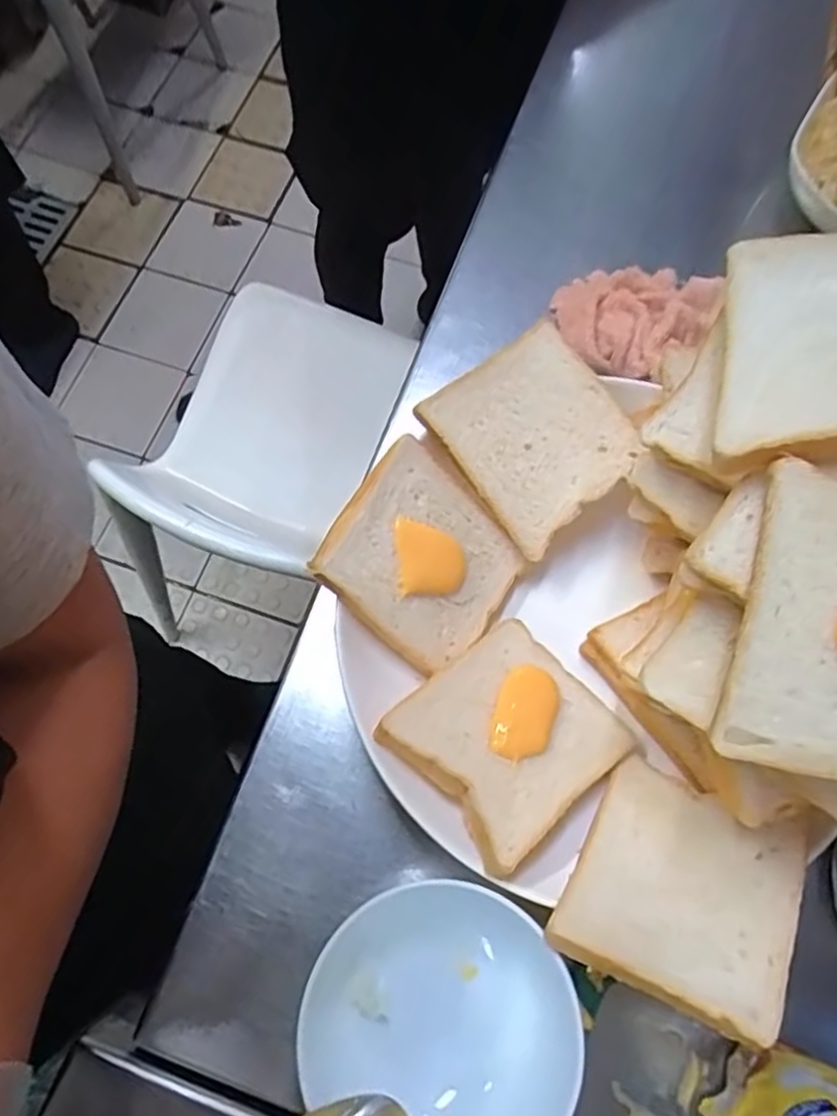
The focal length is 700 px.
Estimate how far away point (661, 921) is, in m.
0.274
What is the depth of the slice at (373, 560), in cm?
34.0
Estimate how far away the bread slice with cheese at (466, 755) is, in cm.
32.2
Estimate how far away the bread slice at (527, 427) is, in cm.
35.1
